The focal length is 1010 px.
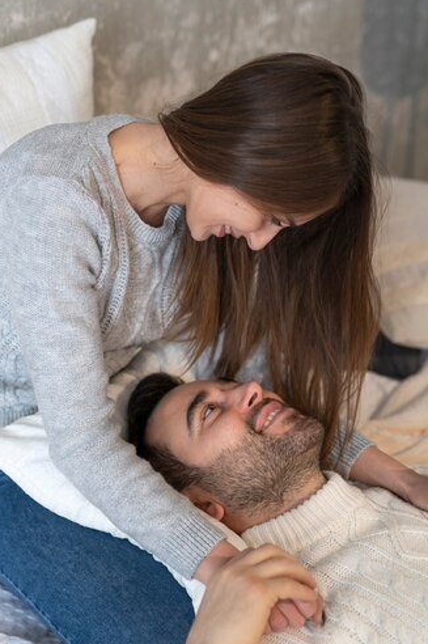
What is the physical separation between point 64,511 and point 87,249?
1.21ft

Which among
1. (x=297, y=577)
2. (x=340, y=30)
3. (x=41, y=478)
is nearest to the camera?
(x=297, y=577)

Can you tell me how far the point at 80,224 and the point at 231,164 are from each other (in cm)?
22

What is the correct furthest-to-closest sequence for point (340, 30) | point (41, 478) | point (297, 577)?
point (340, 30), point (41, 478), point (297, 577)

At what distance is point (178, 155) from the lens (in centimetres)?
128

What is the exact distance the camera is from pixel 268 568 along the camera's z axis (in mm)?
1162

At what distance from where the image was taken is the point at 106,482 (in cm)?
129

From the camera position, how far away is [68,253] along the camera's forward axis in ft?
4.21

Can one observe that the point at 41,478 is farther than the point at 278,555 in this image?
Yes

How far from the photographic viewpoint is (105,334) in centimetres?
149

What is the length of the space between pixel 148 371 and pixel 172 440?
22cm

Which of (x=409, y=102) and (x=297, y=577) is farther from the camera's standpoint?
(x=409, y=102)

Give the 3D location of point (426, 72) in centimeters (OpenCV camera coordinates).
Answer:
(59, -70, 283)

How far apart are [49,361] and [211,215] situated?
28cm

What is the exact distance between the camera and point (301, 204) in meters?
1.24

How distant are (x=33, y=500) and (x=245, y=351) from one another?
408mm

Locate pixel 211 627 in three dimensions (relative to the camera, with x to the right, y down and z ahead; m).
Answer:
(0.00, 0.34, 1.11)

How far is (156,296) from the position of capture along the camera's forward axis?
153 cm

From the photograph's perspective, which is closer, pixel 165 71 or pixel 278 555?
pixel 278 555

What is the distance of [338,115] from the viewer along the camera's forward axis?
1.23 metres

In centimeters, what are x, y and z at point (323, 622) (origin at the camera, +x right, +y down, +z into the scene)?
(14, 37, 124)

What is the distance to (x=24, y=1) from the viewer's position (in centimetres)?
174

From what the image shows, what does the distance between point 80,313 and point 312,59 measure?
43 centimetres
